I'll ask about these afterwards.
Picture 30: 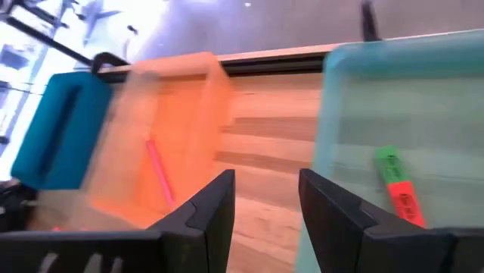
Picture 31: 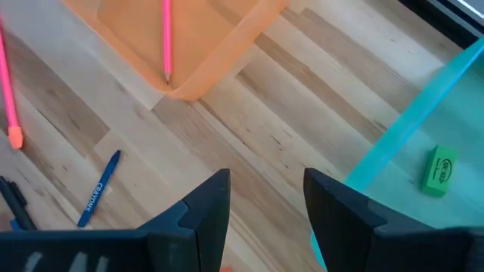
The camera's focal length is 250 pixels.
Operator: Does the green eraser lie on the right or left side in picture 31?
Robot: right
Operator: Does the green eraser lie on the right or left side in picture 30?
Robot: right
